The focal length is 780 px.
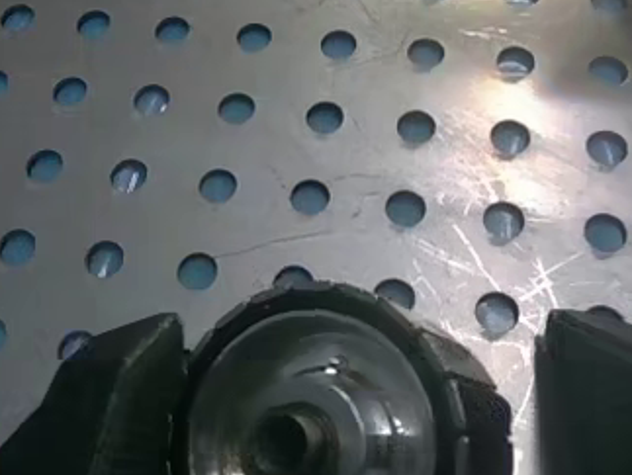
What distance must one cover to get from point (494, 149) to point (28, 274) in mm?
76

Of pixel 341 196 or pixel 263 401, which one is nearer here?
pixel 263 401

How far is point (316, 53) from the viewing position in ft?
0.441

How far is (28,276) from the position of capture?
119 mm

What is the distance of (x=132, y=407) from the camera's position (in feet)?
0.272

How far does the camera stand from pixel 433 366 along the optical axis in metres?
0.084

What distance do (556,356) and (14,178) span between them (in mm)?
90

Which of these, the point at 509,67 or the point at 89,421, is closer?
the point at 89,421

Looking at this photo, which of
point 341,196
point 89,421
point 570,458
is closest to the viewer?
point 89,421

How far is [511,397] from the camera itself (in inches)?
4.18

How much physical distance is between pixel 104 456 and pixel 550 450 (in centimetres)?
6.1

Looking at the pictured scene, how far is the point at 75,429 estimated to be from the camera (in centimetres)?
7.5

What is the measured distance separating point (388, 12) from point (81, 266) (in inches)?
2.71

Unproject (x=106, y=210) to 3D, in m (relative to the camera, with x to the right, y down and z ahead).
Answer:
(-0.034, -0.004, 0.123)

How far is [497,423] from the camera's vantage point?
0.095 metres

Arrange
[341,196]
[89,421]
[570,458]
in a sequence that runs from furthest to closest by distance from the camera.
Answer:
[341,196] → [570,458] → [89,421]

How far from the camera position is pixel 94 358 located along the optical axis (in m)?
0.088

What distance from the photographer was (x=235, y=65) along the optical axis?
0.134 meters

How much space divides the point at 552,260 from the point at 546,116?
26mm

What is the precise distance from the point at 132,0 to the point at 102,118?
2.6 centimetres

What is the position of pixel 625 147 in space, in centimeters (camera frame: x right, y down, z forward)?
(4.8, -1.4, 12.3)

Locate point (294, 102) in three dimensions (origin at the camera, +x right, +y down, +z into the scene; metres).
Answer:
(-0.004, -0.022, 0.130)

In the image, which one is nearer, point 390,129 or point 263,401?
point 263,401
